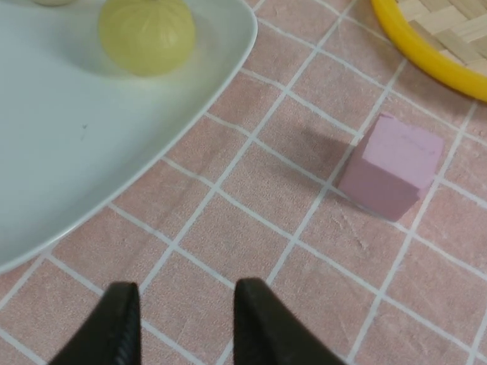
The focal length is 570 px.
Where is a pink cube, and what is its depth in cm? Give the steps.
Pixel: (391, 171)
Opposite edges: (371, 210), (412, 126)
Size in the image = √((412 - 371)² + (210 - 126)²) = 93 px
Physical size ≈ 4.7 cm
Depth = focal length × physical size / size in the image = 570 × 4.7 / 93 = 28.8 cm
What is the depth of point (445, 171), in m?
0.318
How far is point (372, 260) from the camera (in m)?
0.288
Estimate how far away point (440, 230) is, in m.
0.301
